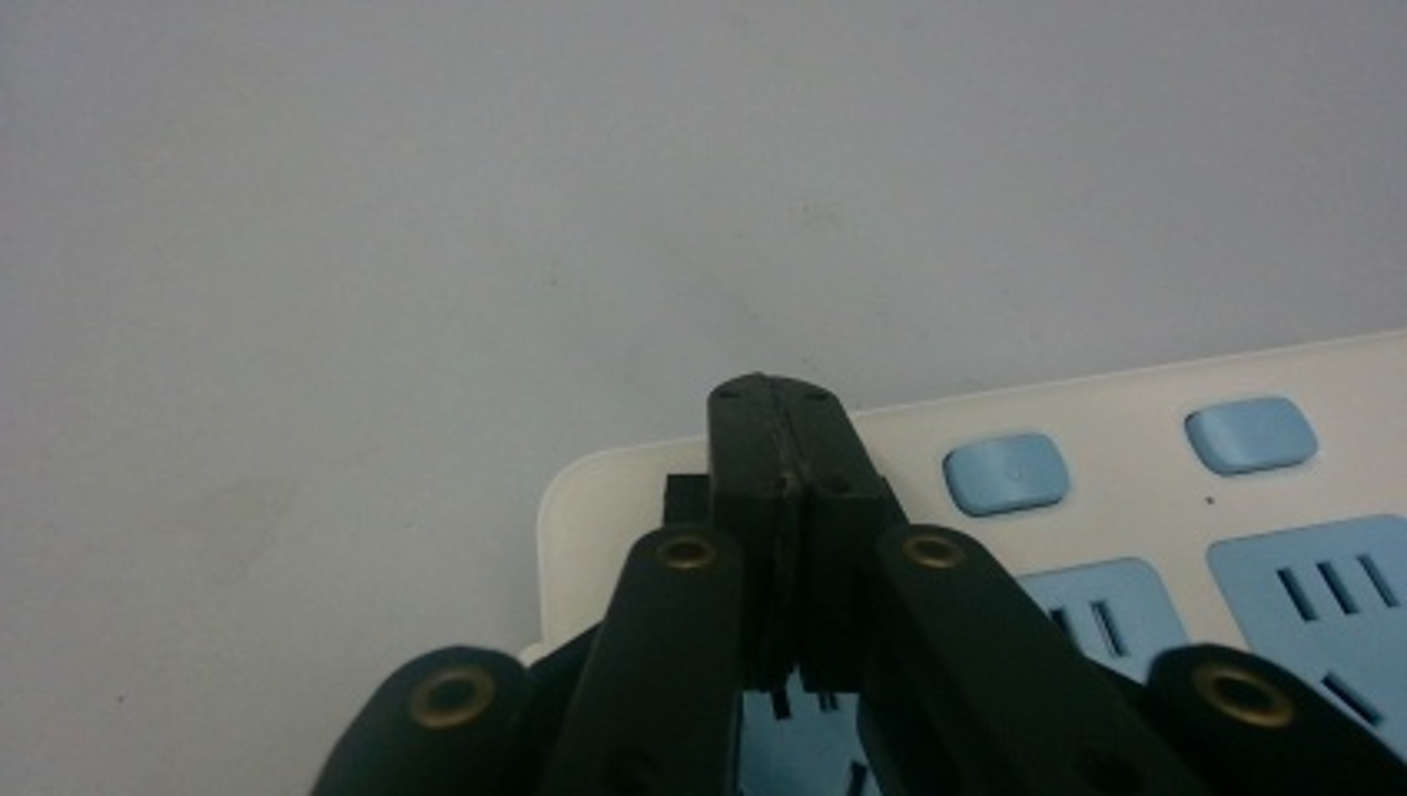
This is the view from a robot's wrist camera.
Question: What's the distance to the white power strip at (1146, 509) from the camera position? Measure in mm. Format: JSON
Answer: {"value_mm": 111}

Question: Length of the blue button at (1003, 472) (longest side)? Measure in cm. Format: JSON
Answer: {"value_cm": 1.8}

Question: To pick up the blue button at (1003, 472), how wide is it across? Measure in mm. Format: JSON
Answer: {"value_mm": 11}

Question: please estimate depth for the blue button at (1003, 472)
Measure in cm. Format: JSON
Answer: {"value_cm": 11.2}

